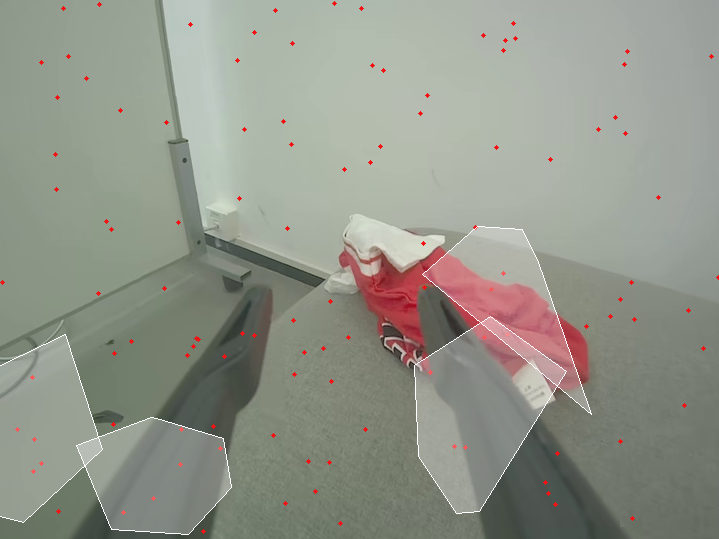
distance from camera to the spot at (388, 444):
239mm
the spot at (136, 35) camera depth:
701mm
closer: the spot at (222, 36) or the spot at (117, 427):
the spot at (117, 427)
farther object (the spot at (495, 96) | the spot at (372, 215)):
the spot at (372, 215)
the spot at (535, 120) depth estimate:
618mm
